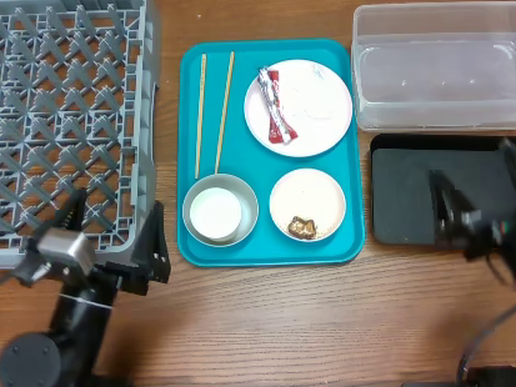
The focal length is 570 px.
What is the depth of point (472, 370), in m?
0.714
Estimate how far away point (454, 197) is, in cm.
55.9
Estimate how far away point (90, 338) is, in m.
0.577
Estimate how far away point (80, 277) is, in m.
0.581
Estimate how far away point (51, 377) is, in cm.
49.2
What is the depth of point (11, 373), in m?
0.494
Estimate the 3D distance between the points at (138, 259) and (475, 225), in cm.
32.9
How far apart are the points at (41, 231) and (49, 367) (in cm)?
16.6
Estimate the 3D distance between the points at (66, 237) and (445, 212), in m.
0.421
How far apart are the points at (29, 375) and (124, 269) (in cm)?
15.7
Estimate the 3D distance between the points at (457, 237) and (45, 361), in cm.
39.9
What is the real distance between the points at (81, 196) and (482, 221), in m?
0.429
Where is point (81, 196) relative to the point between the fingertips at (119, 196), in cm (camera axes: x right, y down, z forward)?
-4.6, 0.1, 1.5
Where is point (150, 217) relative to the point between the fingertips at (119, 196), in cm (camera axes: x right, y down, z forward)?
4.1, 2.1, -3.5
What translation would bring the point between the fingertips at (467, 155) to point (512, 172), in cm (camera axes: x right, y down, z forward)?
5.5, 1.9, 1.4
